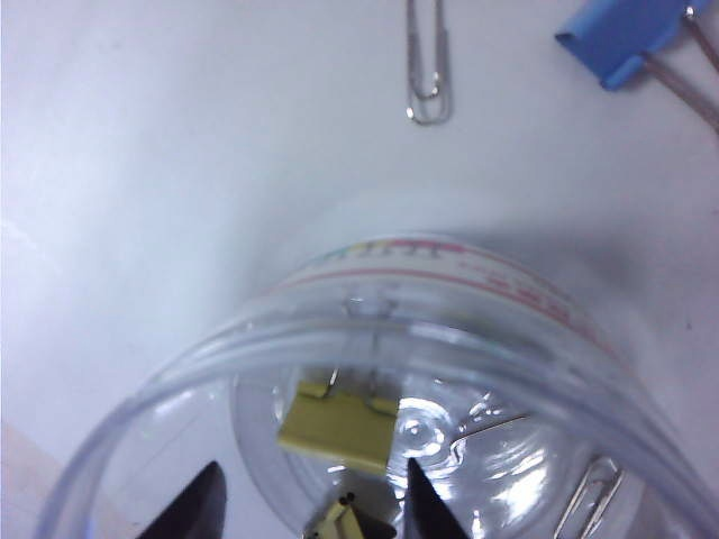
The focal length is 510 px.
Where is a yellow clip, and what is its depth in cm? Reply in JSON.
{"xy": [338, 426], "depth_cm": 11.2}
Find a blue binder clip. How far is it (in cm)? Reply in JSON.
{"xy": [615, 36], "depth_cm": 9.5}
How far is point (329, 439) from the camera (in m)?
0.11
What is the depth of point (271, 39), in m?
0.11
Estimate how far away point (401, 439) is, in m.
0.12
